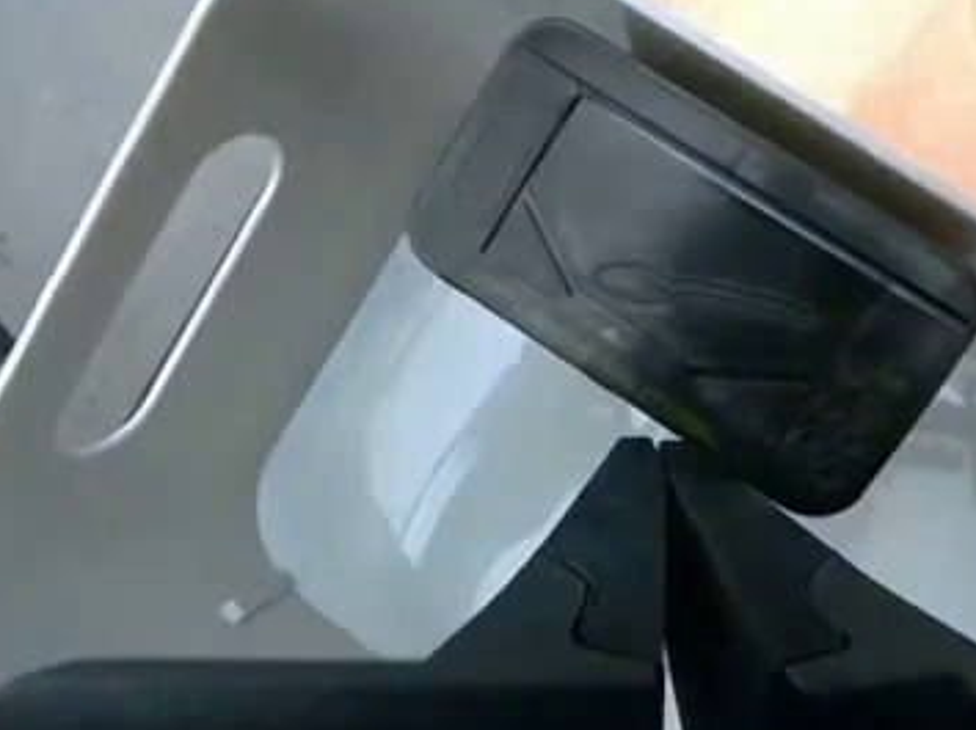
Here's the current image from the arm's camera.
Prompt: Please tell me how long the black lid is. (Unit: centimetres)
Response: 5.5 cm

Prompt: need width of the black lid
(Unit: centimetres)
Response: 2.9 cm

